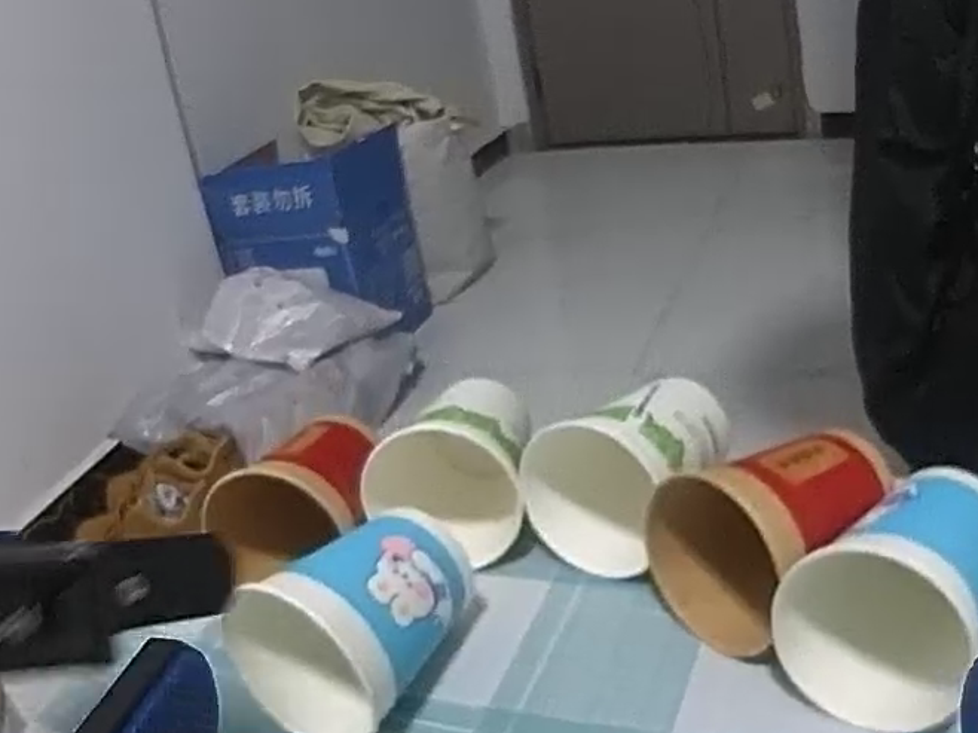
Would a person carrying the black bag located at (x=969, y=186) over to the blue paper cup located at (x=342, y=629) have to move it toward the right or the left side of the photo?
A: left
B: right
A
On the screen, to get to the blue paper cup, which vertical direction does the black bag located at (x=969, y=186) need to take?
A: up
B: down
B
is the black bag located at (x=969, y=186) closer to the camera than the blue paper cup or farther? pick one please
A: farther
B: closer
A
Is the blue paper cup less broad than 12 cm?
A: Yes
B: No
A
